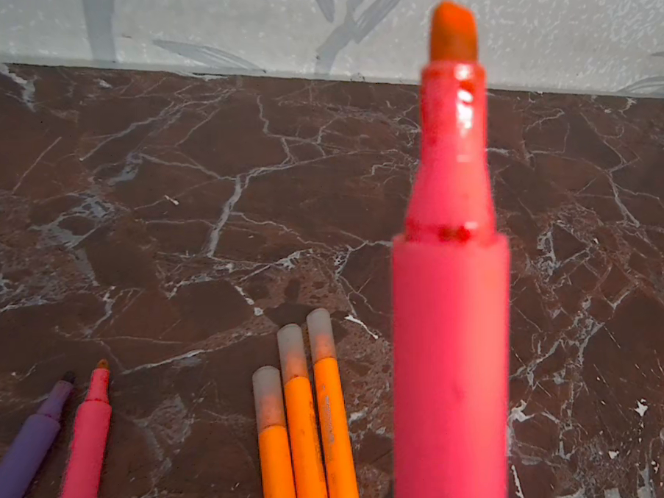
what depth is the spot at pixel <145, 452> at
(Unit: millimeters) 297
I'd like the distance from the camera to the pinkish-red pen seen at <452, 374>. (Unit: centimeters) 5.8
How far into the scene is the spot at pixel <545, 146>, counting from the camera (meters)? 0.528
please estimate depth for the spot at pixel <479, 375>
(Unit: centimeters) 5.9
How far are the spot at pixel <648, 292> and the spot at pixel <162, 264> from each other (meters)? 0.405
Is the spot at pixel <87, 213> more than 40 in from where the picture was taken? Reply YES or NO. NO
